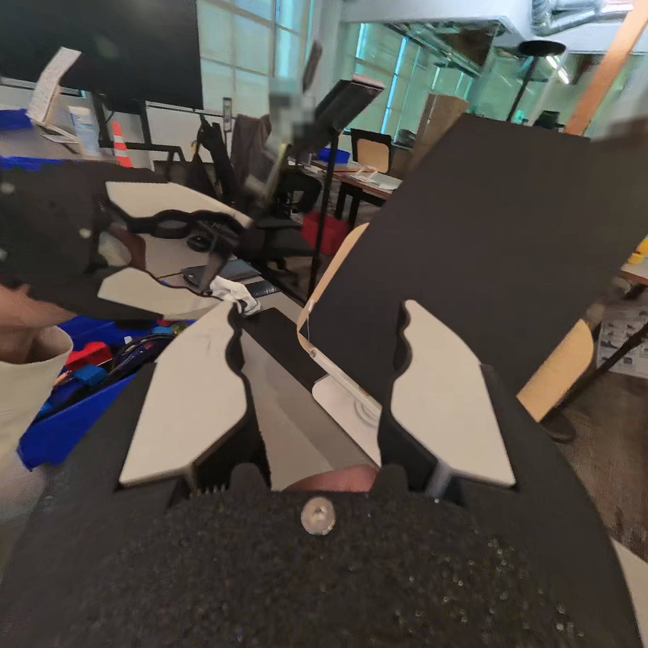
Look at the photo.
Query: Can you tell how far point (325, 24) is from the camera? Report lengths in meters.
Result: It's roughly 4.95m from the lens.
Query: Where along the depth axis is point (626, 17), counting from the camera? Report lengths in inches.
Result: I'd estimate 115in.
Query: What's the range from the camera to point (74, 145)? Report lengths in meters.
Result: It's roughly 1.67m from the lens.
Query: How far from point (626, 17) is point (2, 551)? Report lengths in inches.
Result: It's about 219in.
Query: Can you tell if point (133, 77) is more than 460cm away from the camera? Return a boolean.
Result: false
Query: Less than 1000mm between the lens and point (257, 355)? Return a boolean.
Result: true
